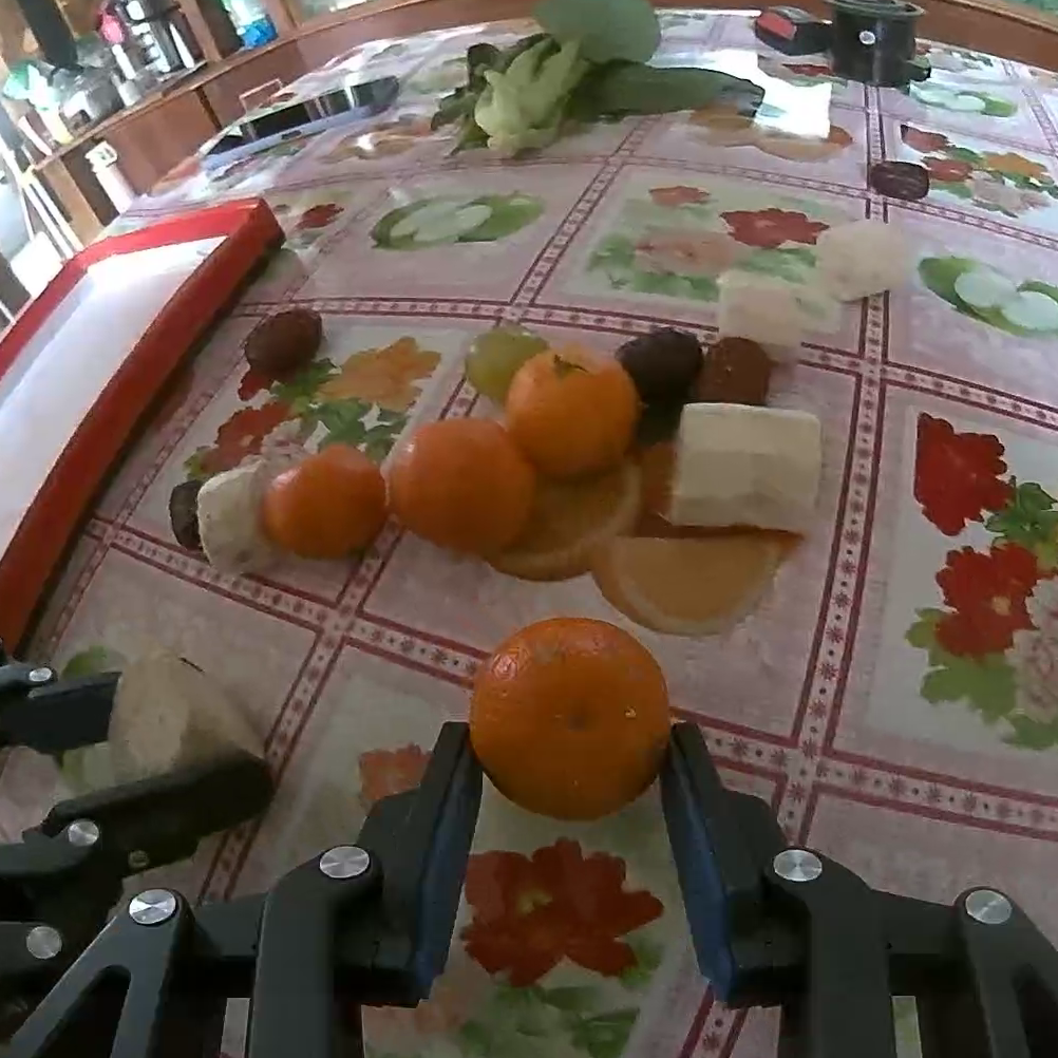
A gripper closing on the orange round fruit at (570,697) needs an opening of about 3.4 centimeters.
The camera depth at the orange round fruit at (570,697) is 10.4 centimeters.
